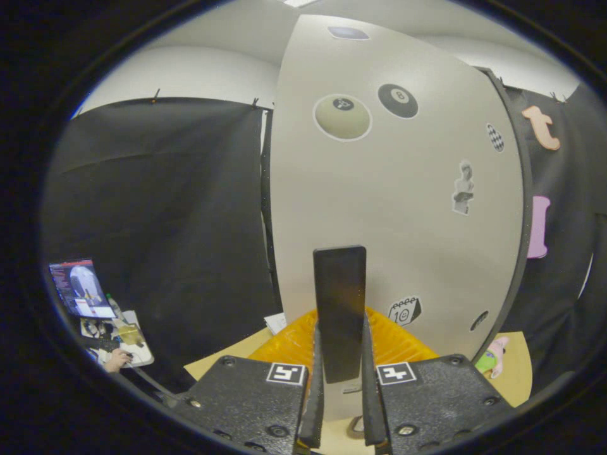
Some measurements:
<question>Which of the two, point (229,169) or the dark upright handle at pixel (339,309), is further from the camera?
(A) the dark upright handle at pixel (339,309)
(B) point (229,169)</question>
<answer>B</answer>
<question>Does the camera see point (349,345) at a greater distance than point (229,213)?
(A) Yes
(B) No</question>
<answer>B</answer>
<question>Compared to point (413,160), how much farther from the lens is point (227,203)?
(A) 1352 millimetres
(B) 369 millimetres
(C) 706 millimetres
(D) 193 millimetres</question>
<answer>C</answer>
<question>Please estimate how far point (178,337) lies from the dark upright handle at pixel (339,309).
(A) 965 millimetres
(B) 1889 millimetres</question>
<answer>A</answer>
